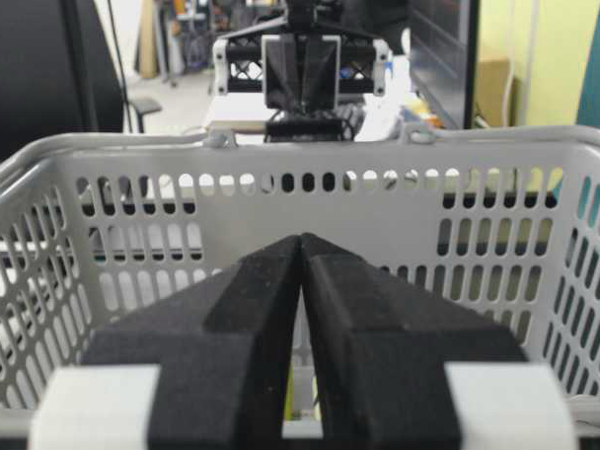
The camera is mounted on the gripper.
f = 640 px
From the viewpoint of this photo, pixel (223, 363) is 0.084 meters away.
The camera depth at pixel (209, 383) is 0.081 meters.
The estimated distance from pixel (186, 38) to pixel (223, 363) is 4.351 meters.
Pixel (174, 154) lies at roughly 0.461 meters from the camera.
